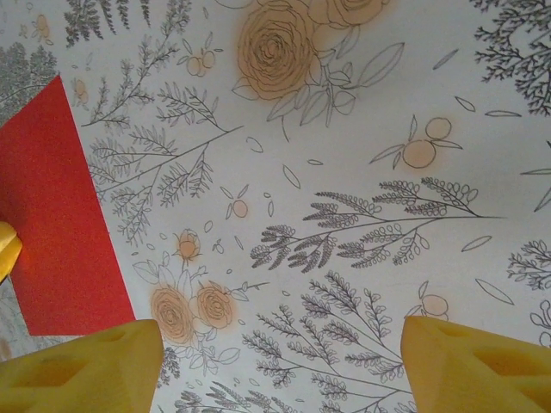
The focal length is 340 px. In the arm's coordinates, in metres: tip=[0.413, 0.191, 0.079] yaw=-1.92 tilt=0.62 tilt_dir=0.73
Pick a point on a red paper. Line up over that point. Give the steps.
Red paper: at (70, 287)
Where the gripper would land: (359, 266)
Gap right in the picture ≈ -0.248 m
Gap up in the picture ≈ -0.059 m
Picture right, in the arm's axes = (cos(yaw), sin(yaw)) = (cos(-1.92), sin(-1.92)) = (-0.342, -0.940)
Picture up, in the arm's axes = (-sin(yaw), cos(yaw)) = (0.940, -0.342)
Move = gap right * picture right + gap up * picture up = -0.248 * (-0.342, -0.940) + (-0.059) * (0.940, -0.342) = (0.029, 0.253) m
Target = tip + move = (0.413, 0.191) + (0.029, 0.253) = (0.442, 0.444) m
Length of the move = sqrt(0.029^2 + 0.253^2) = 0.255 m
Lined up already (within 0.02 m)? 0.255 >= 0.02, so no
